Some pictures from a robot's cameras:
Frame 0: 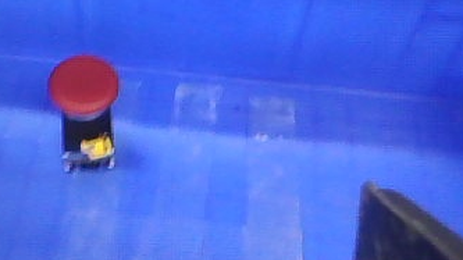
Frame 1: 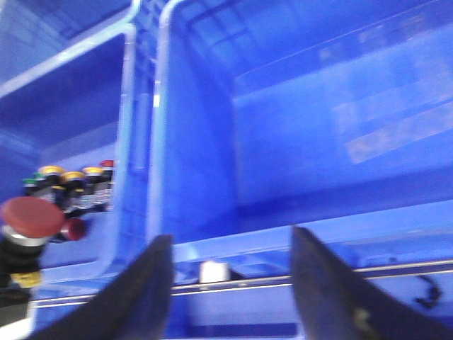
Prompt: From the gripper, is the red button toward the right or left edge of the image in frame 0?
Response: left

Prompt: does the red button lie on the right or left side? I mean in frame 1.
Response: left

